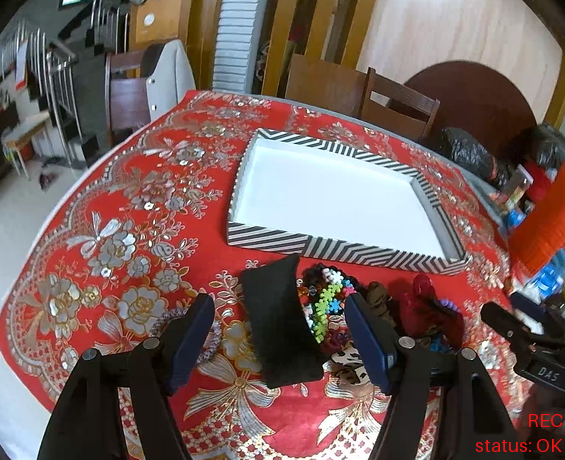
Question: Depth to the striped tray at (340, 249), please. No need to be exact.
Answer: 23 cm

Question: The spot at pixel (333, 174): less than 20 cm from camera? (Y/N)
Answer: N

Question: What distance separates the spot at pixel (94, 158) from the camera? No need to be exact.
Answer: 150 cm

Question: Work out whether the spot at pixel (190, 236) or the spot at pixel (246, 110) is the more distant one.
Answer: the spot at pixel (246, 110)

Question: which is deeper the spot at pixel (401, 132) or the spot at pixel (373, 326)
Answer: the spot at pixel (401, 132)

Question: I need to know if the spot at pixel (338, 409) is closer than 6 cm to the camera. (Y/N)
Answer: N

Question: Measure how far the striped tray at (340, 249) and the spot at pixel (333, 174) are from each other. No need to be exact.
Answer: 18 cm

